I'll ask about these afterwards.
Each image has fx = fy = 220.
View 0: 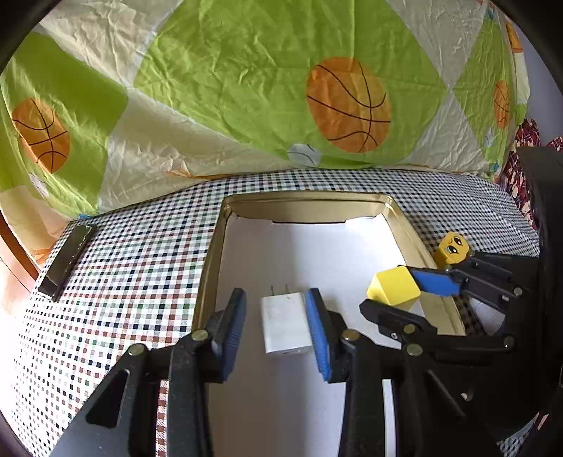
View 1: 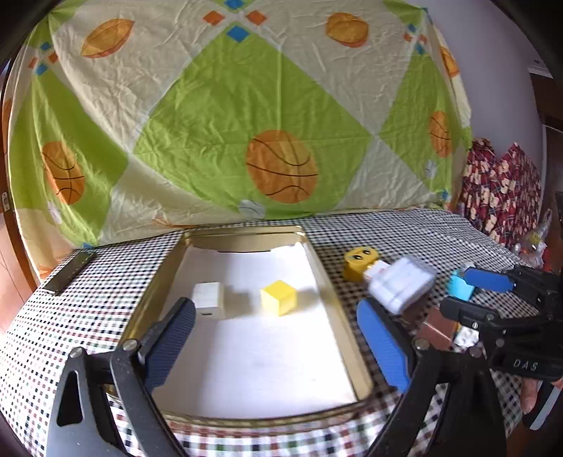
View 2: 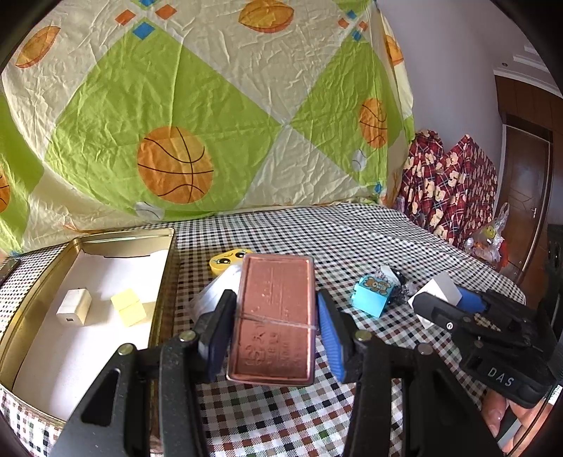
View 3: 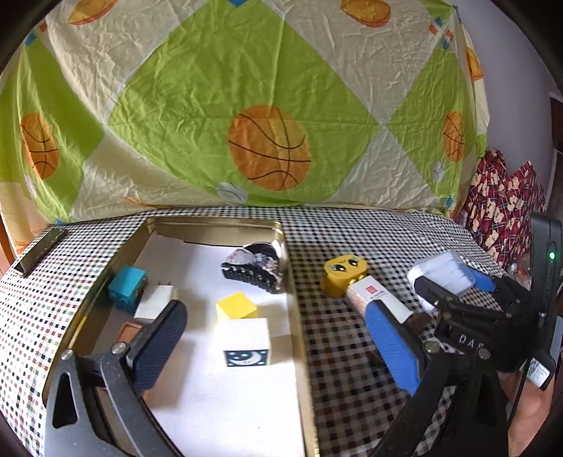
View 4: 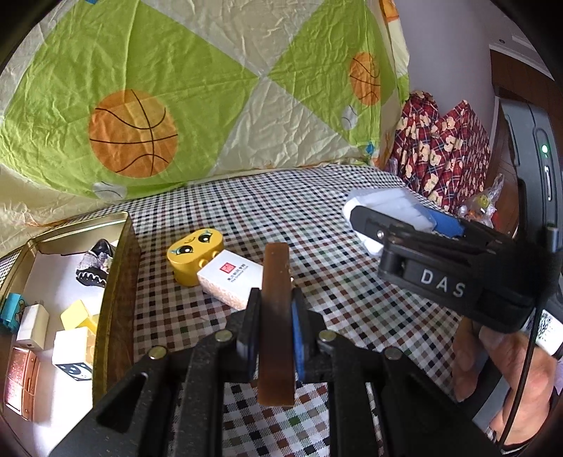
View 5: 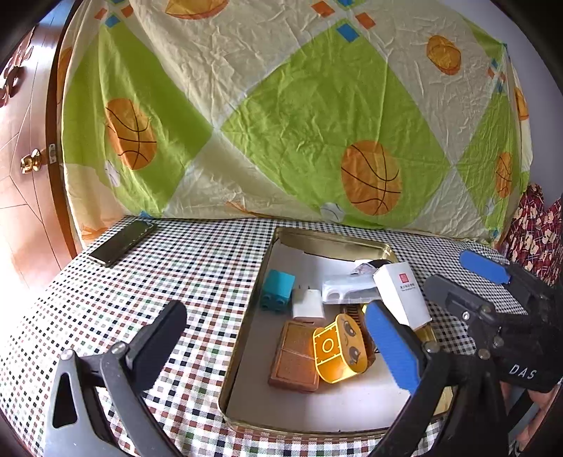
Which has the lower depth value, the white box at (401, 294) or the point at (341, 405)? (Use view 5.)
The point at (341, 405).
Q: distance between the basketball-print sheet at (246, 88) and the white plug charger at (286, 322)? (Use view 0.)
0.274 metres.
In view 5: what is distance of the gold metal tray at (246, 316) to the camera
0.198 metres.
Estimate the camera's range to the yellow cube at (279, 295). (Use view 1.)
0.228 metres.
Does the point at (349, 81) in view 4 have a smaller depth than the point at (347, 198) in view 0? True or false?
False.
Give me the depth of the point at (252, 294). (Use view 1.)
0.267 metres.
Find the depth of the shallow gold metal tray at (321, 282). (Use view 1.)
0.237 metres.
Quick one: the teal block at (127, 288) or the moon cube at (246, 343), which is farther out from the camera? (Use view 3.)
The teal block.
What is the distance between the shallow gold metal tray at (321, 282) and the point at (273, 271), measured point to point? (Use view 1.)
0.095 metres.
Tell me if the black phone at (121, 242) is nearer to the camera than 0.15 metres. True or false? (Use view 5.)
False.
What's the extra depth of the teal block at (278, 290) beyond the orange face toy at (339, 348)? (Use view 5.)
0.085 metres.
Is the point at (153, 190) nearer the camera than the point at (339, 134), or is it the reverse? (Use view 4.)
The point at (153, 190).
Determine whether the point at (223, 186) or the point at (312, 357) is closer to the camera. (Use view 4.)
The point at (312, 357).
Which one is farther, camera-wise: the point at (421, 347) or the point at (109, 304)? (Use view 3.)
The point at (109, 304).
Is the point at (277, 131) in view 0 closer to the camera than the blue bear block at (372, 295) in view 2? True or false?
False.
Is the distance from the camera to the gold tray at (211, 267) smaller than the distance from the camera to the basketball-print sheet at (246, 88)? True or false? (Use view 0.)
True.
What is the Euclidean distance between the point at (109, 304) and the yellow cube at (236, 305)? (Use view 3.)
0.145 metres.
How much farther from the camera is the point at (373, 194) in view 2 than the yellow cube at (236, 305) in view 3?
0.436 metres.
